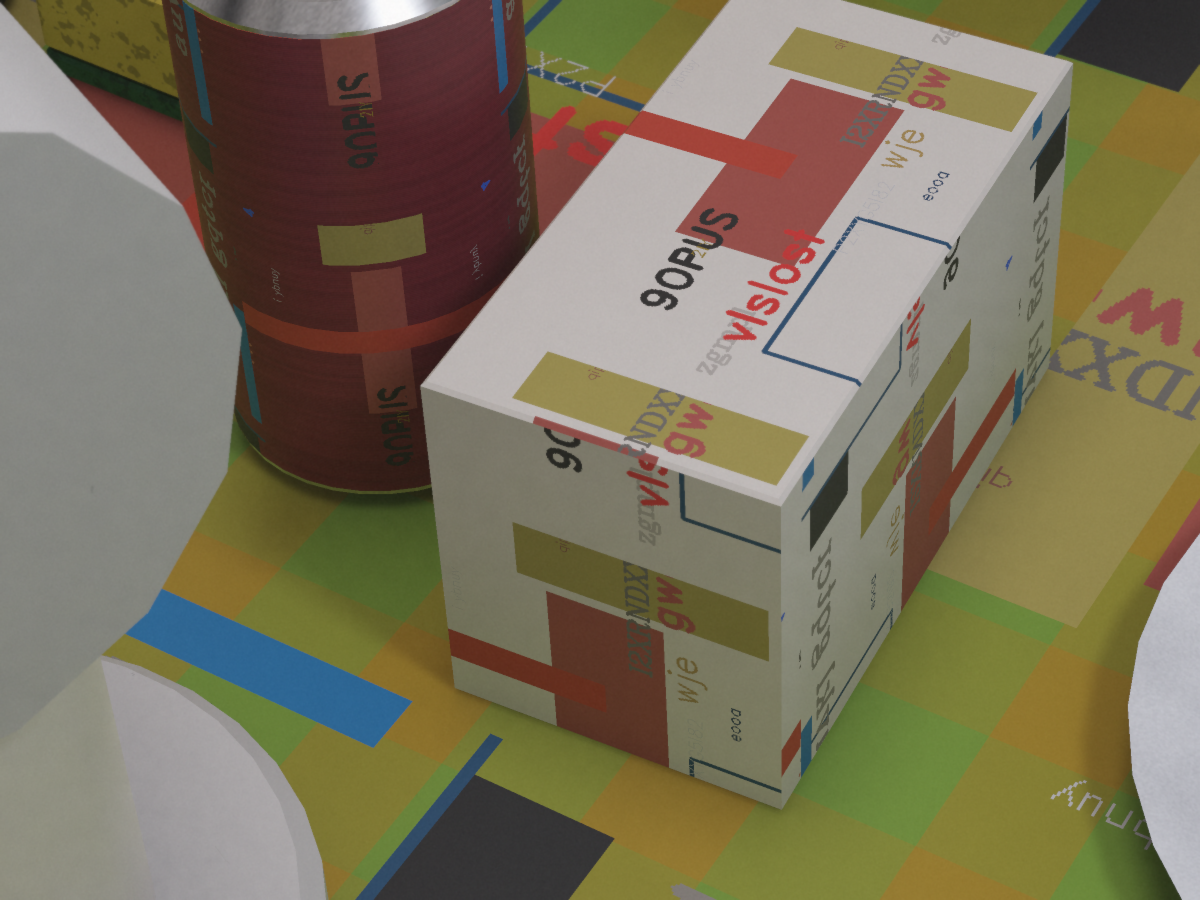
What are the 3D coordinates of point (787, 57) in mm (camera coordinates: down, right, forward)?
(-75, 36, 592)

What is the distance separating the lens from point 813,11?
603 millimetres

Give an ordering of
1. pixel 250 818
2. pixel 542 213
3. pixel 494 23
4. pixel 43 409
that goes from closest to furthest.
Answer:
1. pixel 43 409
2. pixel 250 818
3. pixel 494 23
4. pixel 542 213

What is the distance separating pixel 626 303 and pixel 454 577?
0.201ft

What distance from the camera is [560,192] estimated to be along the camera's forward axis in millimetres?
692

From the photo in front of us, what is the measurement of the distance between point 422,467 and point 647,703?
0.271 ft

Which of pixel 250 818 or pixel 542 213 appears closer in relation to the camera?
pixel 250 818

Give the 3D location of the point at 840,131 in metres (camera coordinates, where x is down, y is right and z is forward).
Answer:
(-0.059, 0.045, 0.576)

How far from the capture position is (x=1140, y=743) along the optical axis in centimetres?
54.9

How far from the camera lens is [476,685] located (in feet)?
1.91

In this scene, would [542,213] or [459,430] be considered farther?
[542,213]

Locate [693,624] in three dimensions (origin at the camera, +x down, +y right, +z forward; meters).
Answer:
(0.030, 0.016, 0.540)

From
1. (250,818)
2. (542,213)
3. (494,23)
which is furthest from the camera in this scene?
(542,213)

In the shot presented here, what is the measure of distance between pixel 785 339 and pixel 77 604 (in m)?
0.17

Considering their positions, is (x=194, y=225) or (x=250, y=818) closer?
(x=250, y=818)

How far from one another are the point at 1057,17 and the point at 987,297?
167 millimetres

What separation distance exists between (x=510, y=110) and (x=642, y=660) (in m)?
0.11

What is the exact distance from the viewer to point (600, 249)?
55.5 cm

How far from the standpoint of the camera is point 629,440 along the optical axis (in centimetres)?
52.0

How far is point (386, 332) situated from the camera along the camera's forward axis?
59.0cm

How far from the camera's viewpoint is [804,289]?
0.55 metres

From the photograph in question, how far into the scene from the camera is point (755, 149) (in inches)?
22.56

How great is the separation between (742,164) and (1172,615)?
0.12 meters
